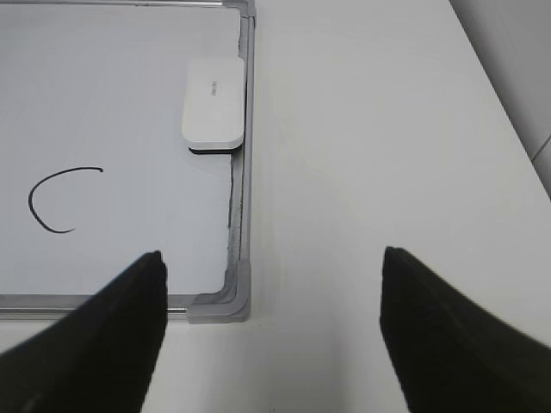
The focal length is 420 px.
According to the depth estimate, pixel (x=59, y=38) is 53 cm from the camera.
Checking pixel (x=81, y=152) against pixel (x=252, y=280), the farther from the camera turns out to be pixel (x=81, y=152).
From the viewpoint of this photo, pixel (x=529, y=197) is 41 cm away.
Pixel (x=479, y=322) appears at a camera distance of 8 cm.
